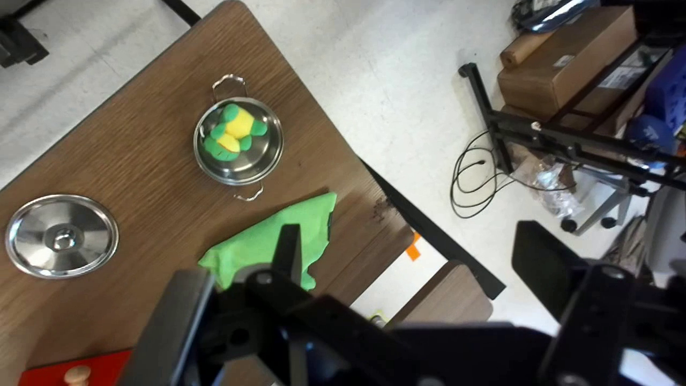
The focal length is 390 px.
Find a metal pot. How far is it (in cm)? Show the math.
Location: (241, 172)
Endpoints: (216, 179), (257, 100)
Size in pixels = √((257 - 216)² + (179 - 100)²) = 89 px
Actual size ≈ 10.2 cm
Depth = focal length · actual size / size in pixels = 390 · 10.2 / 89 = 44.7 cm
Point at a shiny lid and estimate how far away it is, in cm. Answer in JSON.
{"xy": [62, 234], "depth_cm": 40.4}
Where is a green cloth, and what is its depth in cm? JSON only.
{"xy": [248, 248], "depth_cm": 48.1}
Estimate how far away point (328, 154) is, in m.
0.51
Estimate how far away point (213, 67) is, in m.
0.42
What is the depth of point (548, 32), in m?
1.47
